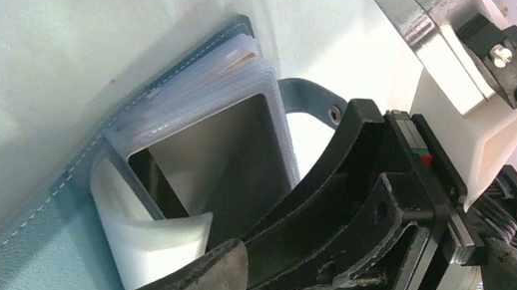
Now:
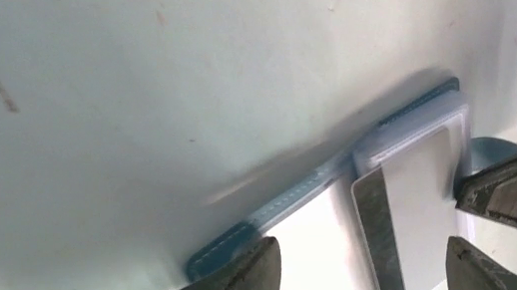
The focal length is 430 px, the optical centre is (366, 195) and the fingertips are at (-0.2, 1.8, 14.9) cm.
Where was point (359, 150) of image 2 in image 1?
[116, 131]
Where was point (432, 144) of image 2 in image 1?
[230, 117]
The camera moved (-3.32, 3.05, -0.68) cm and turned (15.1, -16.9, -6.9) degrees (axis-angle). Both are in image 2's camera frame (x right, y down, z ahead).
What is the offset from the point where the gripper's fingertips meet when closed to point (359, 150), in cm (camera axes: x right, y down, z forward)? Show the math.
Same point in image 1: (116, 131)
Lens distortion: small
With the camera's turn undone = (116, 131) rotated by (-15.1, 16.9, 6.9) degrees = (268, 227)
Shift in x = 268 - 359 = -91 px
Pixels from centre = 268 - 366 = -98 px
Depth = (focal length * move right - pixels from centre * move ahead) / shift = (430 * (-3.32) - (-98) * (-0.68)) / (-91) = (-1427.6 - 66.64) / (-91) = -1494.24 / (-91) = 16.4 cm
Right of the camera = (x - centre x) * depth / focal length = (359 - 366) * 16.4 / 430 = -0.3 cm
Down from the camera = (y - centre y) * depth / focal length = (150 - 195) * 16.4 / 430 = -1.7 cm
Offset = (right, down, depth) - fingertips = (-0.3, -1.7, 16.4) - (-0.2, 1.8, 14.9) = (-0.1, -3.5, 1.5) cm
Would closing now pinch that exact spot? no
